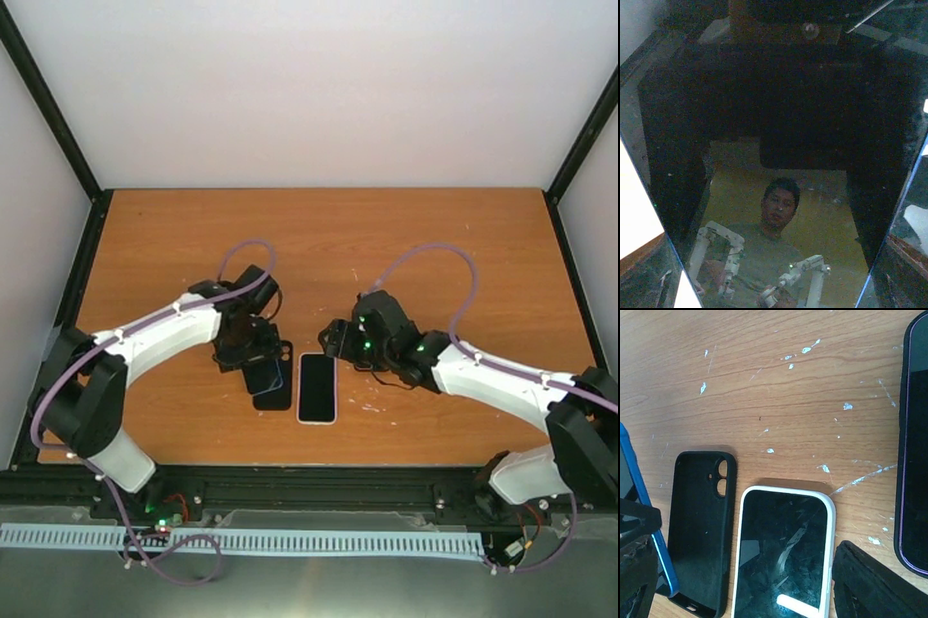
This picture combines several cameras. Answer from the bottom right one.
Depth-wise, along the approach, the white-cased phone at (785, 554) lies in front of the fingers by 0.06 meters.
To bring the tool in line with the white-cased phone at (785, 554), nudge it right.
